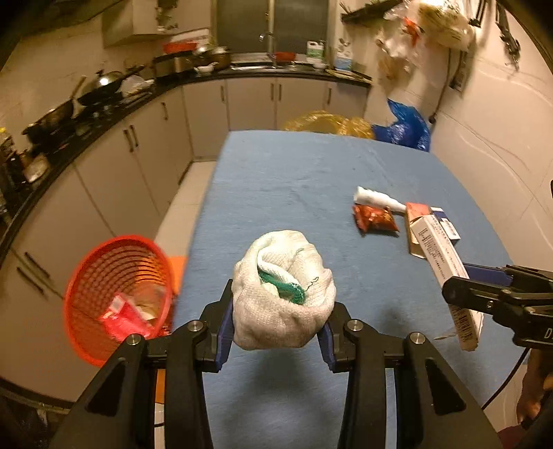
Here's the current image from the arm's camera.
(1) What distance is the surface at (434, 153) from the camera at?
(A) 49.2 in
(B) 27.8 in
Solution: B
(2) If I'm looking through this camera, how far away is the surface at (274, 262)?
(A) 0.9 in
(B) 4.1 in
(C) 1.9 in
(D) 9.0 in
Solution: B
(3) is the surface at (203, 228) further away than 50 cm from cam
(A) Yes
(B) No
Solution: B
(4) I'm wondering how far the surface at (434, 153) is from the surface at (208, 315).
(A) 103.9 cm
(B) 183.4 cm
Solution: A
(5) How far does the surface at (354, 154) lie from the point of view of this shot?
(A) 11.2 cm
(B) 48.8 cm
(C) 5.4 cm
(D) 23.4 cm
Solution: B
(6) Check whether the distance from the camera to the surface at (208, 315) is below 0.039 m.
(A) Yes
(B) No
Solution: B
